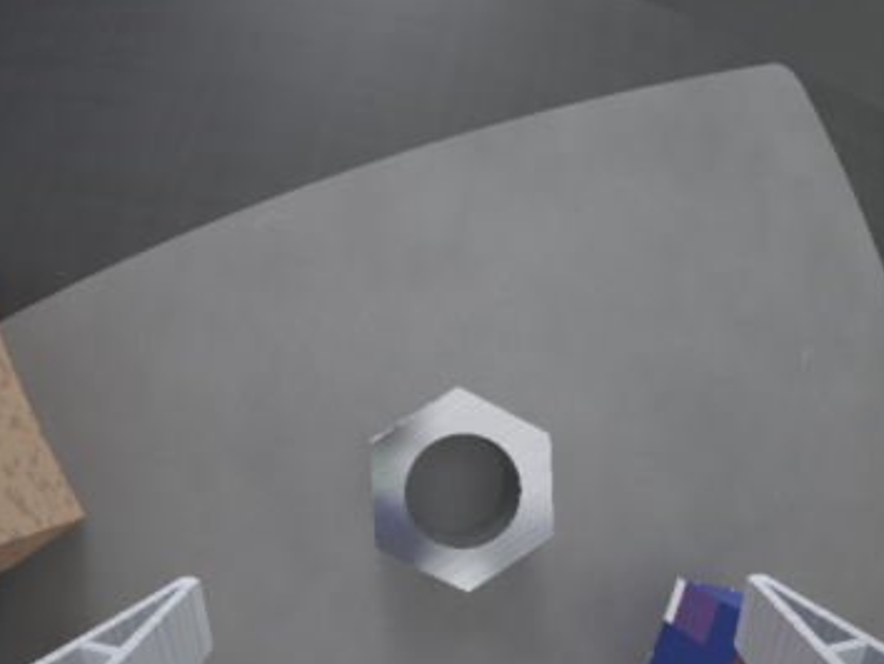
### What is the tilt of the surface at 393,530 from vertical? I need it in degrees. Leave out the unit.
90

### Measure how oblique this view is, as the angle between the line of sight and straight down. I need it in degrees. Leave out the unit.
9

